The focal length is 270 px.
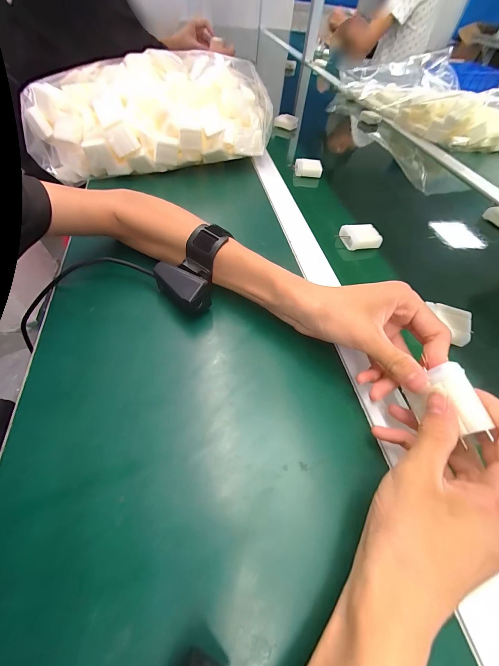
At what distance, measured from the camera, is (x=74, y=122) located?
1.342 ft

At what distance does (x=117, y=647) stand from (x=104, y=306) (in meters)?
0.272

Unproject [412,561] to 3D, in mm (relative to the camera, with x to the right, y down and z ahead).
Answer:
(83, 116, 135)

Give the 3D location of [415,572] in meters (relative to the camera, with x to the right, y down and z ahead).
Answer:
(0.082, 0.119, 0.133)

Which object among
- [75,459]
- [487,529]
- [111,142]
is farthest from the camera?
[111,142]

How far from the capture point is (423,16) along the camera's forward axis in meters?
1.072

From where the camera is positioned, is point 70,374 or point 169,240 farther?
point 169,240

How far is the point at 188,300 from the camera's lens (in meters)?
0.265

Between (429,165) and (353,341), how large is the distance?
761 mm

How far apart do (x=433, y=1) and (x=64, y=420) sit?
181.1cm

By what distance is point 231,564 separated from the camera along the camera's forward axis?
0.180 meters

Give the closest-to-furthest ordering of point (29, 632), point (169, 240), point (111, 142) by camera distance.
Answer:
point (29, 632) < point (169, 240) < point (111, 142)

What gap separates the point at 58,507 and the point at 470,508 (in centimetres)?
25.5

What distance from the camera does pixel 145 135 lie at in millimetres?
418

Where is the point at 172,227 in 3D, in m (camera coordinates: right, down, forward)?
(-0.084, -0.115, 0.289)

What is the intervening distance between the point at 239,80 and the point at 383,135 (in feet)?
1.711

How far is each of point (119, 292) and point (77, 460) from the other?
18.4 centimetres

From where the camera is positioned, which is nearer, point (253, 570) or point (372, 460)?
point (253, 570)

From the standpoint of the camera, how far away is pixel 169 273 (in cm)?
28.7

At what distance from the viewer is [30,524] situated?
0.597 feet

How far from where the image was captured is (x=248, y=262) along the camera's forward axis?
0.266m

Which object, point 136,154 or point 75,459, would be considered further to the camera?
point 136,154

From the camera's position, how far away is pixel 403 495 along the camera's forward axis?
0.510 feet
